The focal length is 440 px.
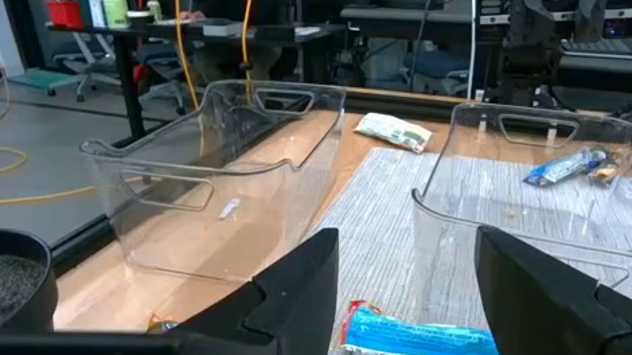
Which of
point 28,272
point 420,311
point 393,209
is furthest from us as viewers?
point 393,209

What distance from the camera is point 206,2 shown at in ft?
7.933

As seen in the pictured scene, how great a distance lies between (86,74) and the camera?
142.90 inches

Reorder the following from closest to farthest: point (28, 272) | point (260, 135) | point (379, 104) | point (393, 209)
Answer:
point (28, 272), point (393, 209), point (260, 135), point (379, 104)

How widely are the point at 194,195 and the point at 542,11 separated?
44.1 centimetres

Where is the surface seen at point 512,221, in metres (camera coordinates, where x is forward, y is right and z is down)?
(0.437, 0.206, 0.046)

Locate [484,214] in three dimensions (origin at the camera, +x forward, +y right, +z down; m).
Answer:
(0.451, 0.181, 0.040)

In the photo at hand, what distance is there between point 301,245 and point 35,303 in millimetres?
176

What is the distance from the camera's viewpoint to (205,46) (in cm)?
213.2

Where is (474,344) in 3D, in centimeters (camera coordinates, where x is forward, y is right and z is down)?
(25.4, 9.5, 10.0)

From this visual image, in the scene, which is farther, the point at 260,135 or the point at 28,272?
the point at 260,135

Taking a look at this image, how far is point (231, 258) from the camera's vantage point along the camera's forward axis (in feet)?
1.189

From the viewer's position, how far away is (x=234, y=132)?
0.602 metres

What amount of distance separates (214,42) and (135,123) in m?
0.997

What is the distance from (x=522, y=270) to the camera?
7.7 centimetres

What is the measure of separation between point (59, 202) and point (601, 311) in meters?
2.553

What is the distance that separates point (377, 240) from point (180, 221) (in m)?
0.178

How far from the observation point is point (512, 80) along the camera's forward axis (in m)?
0.611

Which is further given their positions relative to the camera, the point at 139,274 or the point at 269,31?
the point at 269,31

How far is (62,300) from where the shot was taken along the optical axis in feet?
1.152

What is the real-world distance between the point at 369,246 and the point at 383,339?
140mm

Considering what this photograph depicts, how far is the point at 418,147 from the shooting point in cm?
60.0

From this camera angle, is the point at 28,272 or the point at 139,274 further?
the point at 139,274
